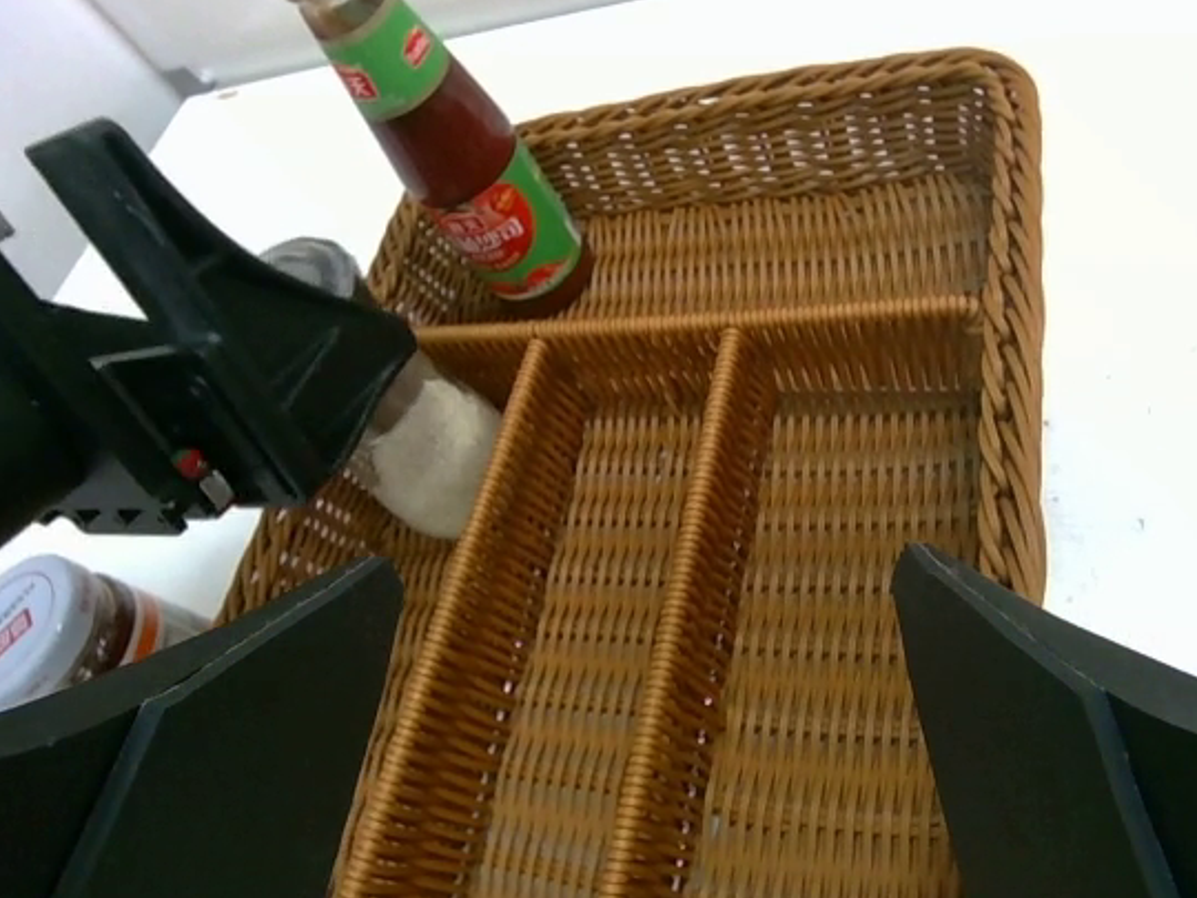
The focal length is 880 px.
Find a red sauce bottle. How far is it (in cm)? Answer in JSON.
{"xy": [455, 149], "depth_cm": 34.5}
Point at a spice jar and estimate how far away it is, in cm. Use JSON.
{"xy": [52, 626], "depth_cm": 31.8}
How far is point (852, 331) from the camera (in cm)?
30.6
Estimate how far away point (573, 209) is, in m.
0.445
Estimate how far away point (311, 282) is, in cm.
28.4
